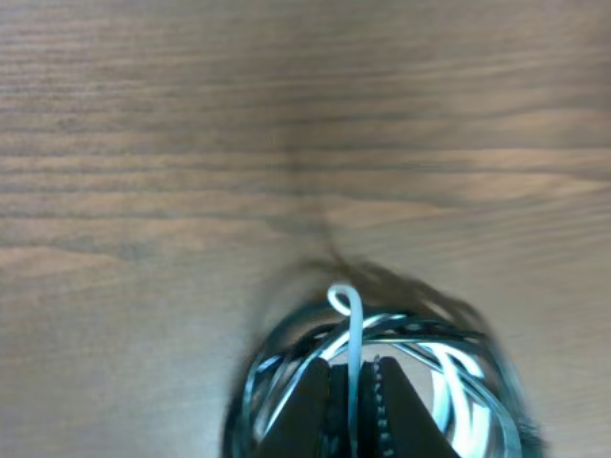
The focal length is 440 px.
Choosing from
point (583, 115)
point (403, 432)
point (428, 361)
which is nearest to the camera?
point (403, 432)

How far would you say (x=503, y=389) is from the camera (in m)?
0.232

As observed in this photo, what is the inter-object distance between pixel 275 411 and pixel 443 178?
157mm

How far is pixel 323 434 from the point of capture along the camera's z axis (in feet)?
0.245

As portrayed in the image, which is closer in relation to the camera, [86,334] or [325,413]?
[325,413]

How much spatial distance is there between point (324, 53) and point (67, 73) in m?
0.141

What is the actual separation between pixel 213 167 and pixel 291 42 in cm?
8.5

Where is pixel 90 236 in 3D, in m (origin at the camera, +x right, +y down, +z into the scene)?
(-0.112, 0.004, 0.245)

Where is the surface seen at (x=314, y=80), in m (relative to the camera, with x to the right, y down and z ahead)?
(0.006, -0.085, 0.252)

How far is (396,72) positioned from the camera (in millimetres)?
252

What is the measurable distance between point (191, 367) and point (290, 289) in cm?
6.5

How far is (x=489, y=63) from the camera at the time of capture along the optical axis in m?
0.252

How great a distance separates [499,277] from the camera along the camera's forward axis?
9.42 inches

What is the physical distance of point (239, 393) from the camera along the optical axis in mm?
236

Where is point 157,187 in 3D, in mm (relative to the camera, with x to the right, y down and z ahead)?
(-79, -22, 247)

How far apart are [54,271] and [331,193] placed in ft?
0.493

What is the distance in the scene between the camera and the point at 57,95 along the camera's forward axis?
25.3cm

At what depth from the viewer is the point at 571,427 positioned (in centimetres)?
23.1

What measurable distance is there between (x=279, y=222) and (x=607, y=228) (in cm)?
19.2

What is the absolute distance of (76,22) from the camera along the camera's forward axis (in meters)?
0.257

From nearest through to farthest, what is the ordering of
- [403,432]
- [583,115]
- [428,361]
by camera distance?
[403,432] → [428,361] → [583,115]

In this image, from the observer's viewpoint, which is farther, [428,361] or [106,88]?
[106,88]

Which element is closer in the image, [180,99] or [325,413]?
[325,413]
